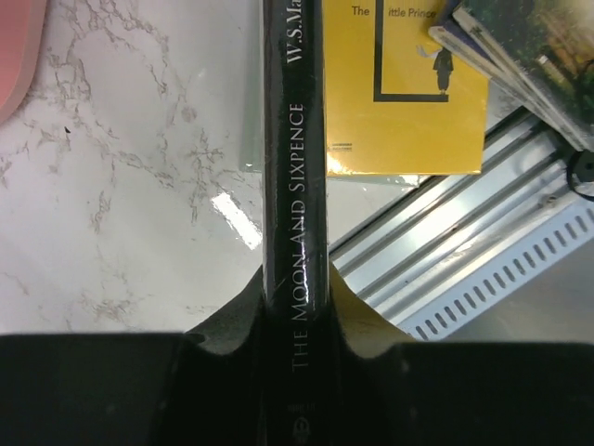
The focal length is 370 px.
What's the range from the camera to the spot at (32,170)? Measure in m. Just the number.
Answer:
0.325
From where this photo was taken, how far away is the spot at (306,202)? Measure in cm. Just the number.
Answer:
10.2
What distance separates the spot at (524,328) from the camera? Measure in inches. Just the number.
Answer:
3.2
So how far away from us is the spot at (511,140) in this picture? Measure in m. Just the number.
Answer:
0.315
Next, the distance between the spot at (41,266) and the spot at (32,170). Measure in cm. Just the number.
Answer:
9.0
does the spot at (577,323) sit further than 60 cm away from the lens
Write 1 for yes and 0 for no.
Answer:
0
